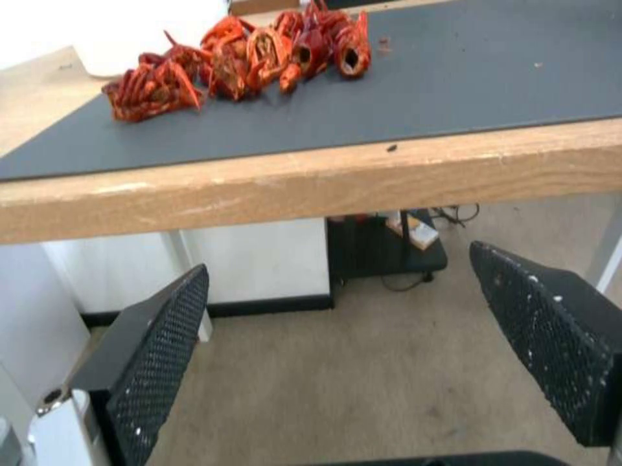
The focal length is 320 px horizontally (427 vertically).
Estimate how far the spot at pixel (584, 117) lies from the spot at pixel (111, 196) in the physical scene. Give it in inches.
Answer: approx 10.1in
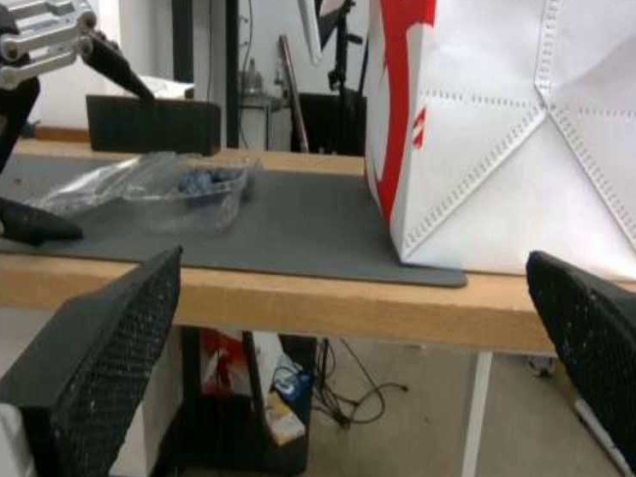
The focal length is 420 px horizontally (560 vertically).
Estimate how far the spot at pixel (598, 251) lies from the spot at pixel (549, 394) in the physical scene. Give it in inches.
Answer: approx 68.3in
